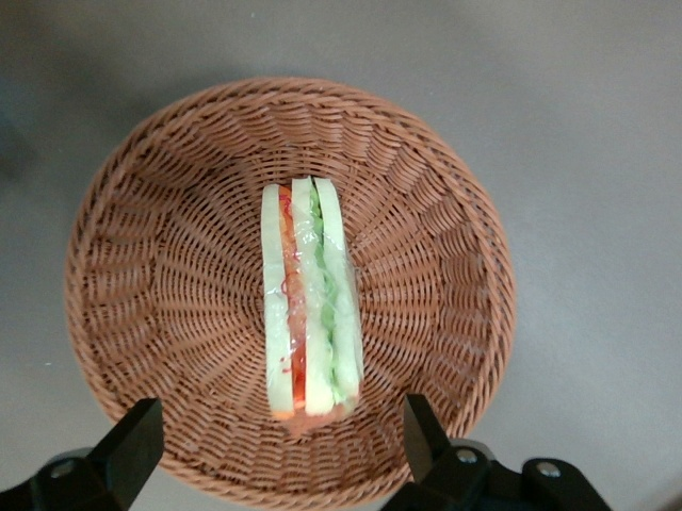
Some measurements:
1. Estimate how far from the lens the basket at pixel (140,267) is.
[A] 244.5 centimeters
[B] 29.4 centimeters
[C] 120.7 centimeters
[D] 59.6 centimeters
[B]
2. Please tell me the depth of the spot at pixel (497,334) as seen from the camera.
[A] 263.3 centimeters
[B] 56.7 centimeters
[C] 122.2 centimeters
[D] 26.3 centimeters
[D]
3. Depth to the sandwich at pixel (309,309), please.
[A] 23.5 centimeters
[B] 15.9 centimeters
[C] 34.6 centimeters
[A]
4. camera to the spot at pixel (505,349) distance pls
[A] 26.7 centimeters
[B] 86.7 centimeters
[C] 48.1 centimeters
[A]
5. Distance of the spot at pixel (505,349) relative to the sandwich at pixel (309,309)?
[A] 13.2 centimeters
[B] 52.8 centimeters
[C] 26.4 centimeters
[A]
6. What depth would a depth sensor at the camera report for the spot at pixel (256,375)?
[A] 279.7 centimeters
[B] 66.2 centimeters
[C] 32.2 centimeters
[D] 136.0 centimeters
[C]
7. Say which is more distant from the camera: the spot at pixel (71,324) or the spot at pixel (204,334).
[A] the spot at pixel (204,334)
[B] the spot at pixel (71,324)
[A]
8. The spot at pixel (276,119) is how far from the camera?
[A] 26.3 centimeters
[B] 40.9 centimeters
[A]
